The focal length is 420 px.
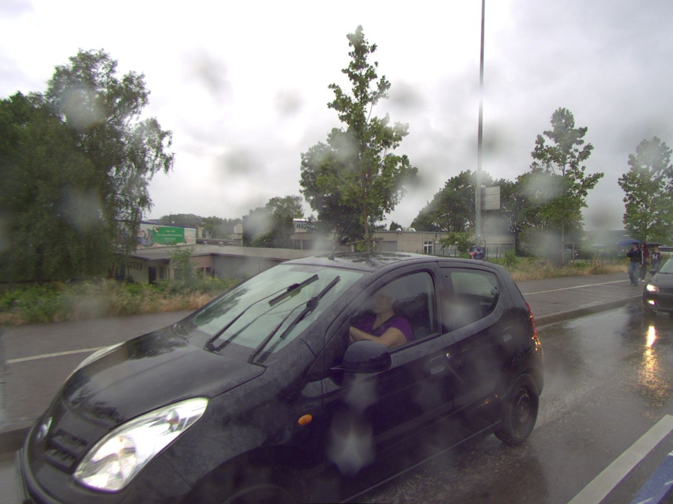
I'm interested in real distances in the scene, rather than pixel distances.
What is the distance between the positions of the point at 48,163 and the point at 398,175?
24.9 meters

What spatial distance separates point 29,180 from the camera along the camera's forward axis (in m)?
30.5

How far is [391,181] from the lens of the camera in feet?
37.7

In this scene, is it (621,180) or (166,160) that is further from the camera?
(166,160)

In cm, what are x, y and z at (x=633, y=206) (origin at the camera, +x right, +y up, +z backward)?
(2038, 302, -2806)

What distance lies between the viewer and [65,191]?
29614 mm

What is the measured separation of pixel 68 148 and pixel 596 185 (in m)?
30.2

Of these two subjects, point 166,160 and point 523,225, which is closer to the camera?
point 166,160

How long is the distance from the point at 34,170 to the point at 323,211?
2369cm

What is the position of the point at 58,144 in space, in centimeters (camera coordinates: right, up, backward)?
(-1945, 729, -2971)

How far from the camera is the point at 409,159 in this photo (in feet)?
43.1

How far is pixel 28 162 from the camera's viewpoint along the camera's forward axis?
31.7 meters

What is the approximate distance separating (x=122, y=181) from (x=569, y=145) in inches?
1148

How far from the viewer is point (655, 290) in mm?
9312

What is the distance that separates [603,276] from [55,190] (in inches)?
1265

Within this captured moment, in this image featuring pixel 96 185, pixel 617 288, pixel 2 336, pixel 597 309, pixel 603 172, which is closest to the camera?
pixel 2 336

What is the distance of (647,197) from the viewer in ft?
93.8

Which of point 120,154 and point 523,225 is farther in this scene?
point 523,225

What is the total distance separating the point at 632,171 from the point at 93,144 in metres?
36.0

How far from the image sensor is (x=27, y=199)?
33675mm

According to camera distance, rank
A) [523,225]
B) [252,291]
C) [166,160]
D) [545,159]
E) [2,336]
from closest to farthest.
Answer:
1. [252,291]
2. [2,336]
3. [545,159]
4. [166,160]
5. [523,225]

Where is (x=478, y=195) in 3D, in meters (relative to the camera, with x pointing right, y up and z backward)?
(5.06, 1.93, -14.76)

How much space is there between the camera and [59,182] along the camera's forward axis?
28654 millimetres
